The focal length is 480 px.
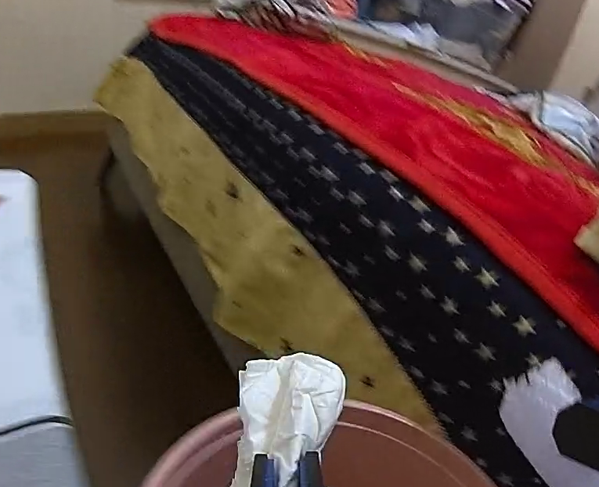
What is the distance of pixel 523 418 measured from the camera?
141mm

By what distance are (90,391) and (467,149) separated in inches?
24.26

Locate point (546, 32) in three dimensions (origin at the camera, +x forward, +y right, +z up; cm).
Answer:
(213.4, 126.3, 117.6)

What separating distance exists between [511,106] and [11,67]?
1.463 metres

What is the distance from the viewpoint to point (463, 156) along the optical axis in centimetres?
41.1

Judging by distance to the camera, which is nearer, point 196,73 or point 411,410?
point 411,410

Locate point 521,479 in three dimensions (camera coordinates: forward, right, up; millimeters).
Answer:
(253, 142, -141)

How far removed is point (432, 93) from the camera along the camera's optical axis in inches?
29.99

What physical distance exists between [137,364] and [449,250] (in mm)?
597

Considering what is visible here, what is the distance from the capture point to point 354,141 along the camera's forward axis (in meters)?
0.399

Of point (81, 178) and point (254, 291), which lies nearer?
point (254, 291)

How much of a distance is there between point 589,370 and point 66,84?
58.54 inches

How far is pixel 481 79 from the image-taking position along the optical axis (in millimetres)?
2118

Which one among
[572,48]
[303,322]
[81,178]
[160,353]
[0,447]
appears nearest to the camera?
[0,447]

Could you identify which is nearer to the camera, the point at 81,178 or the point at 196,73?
the point at 196,73

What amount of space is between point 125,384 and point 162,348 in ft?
0.349

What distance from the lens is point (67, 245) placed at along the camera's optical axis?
94.7 centimetres

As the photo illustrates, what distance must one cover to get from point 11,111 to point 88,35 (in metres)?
0.319

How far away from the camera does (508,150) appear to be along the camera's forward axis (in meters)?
0.513

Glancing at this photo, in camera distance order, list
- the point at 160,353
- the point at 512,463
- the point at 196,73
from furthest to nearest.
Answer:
the point at 160,353
the point at 196,73
the point at 512,463

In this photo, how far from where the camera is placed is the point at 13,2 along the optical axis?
3.476 feet

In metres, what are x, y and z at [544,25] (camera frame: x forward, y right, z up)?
(2.106, 1.244, 1.203)

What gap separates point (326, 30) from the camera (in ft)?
2.949
